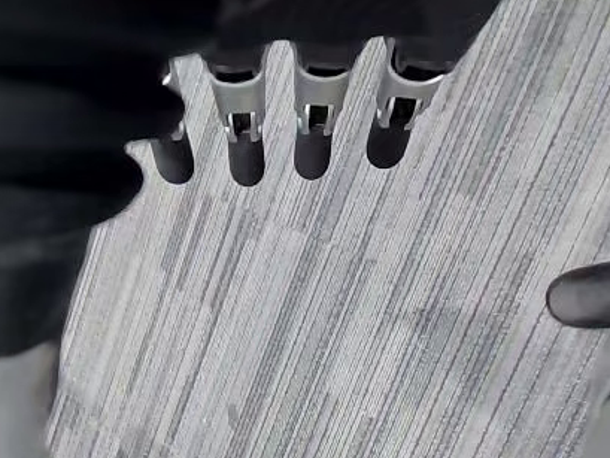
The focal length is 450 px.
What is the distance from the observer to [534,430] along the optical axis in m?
0.561

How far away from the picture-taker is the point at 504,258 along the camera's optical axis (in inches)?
23.15

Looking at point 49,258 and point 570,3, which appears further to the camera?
point 570,3

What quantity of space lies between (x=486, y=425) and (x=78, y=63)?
2.095 feet

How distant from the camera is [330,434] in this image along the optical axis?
643 mm

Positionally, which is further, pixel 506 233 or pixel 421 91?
pixel 506 233

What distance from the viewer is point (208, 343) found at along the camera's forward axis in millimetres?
729

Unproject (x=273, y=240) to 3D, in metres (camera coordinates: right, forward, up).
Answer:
(-0.050, 0.705, -0.019)

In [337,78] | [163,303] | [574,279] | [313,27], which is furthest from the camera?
[163,303]

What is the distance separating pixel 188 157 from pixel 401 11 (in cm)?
10.7

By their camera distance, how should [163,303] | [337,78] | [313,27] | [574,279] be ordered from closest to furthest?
1. [313,27]
2. [337,78]
3. [574,279]
4. [163,303]

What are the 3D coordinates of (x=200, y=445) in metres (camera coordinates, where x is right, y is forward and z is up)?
(-0.173, 0.719, -0.360)

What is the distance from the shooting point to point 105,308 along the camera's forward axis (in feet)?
2.695

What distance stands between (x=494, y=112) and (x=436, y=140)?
72 millimetres

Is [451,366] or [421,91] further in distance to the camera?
[451,366]

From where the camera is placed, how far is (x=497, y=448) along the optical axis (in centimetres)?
57.2

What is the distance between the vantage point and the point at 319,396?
2.144 ft

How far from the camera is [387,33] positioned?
0.094m

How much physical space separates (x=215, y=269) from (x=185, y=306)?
0.290 feet

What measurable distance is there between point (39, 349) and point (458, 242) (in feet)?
1.949

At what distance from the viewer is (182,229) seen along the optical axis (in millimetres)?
772

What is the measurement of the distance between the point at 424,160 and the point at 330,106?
0.508 m

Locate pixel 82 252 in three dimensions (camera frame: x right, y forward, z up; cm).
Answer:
(-3.2, 6.1, -0.3)
